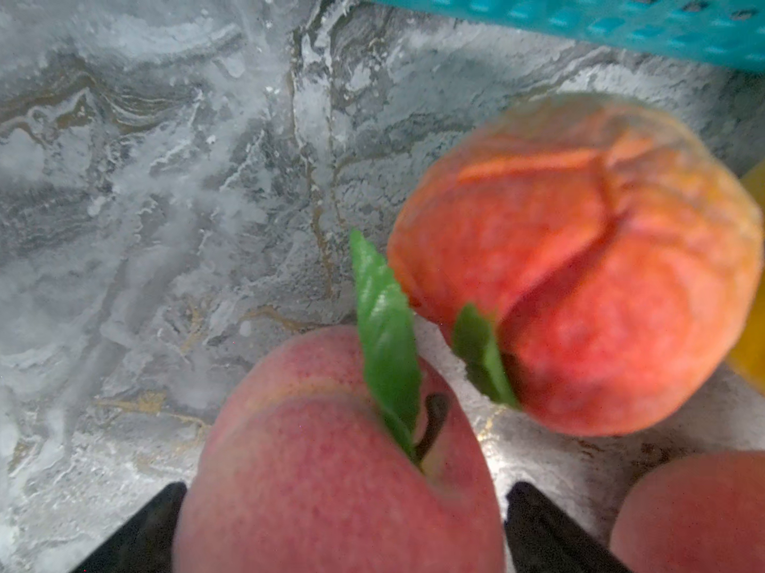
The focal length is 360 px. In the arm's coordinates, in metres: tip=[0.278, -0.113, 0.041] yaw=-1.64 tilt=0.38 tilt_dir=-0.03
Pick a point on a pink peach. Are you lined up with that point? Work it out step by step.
Pink peach: at (323, 552)
Spot straight below the gripper: (351, 504)
Gap right in the picture ≈ -0.005 m
Gap up in the picture ≈ 0.013 m, ignoring height (the point only appears below the landing spot because of the viewpoint)
Picture right, in the arm's axes = (cos(yaw), sin(yaw)) = (cos(-1.64), sin(-1.64)) = (-0.069, -0.998)
Picture up, in the arm's axes = (-sin(yaw), cos(yaw)) = (0.998, -0.069)
Move = gap right * picture right + gap up * picture up = -0.005 * (-0.069, -0.998) + 0.013 * (0.998, -0.069) = (0.013, 0.004) m
Goal = tip + move = (0.278, -0.113) + (0.013, 0.004) = (0.291, -0.109) m
Length of the move = sqrt(0.013^2 + 0.004^2) = 0.014 m
Lined up (within 0.02 m)? 0.014 < 0.02, so yes
